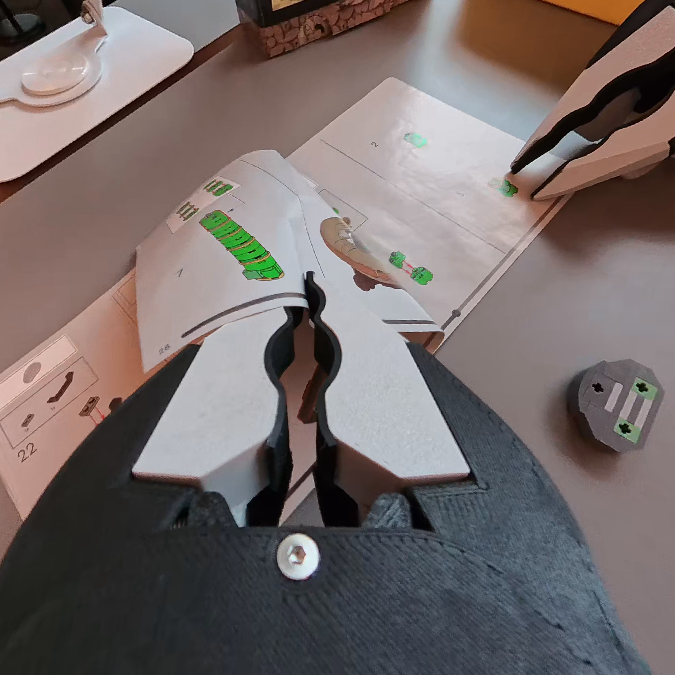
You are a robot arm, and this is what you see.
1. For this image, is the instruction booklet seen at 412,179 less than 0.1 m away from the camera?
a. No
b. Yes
a. No
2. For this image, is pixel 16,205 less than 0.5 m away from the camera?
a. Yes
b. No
a. Yes
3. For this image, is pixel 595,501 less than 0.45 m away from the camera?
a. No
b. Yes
b. Yes
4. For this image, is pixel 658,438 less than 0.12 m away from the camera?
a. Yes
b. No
b. No
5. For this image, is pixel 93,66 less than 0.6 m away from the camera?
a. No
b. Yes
b. Yes
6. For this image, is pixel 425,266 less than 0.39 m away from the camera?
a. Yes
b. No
a. Yes
